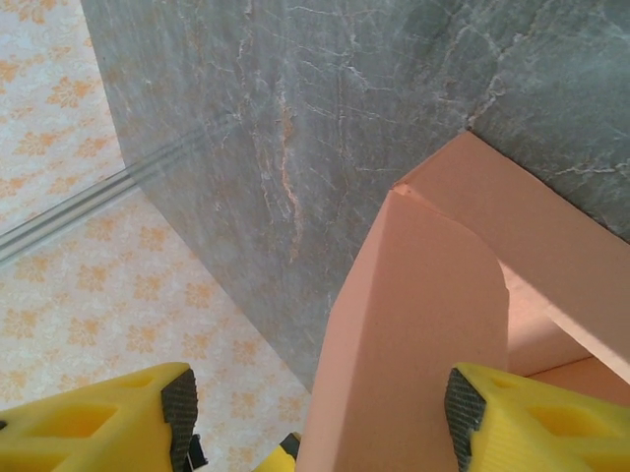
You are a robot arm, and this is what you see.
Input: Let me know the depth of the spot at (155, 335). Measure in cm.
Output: The spot at (155, 335) sits about 69.2 cm away.
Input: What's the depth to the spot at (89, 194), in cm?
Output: Roughly 69.7 cm.
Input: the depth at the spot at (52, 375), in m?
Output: 0.625 m.
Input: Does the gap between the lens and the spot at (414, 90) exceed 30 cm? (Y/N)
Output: N.
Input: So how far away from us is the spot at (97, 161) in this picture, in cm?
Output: The depth is 63.7 cm.
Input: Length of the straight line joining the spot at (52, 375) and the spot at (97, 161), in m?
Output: My estimate is 0.359 m.
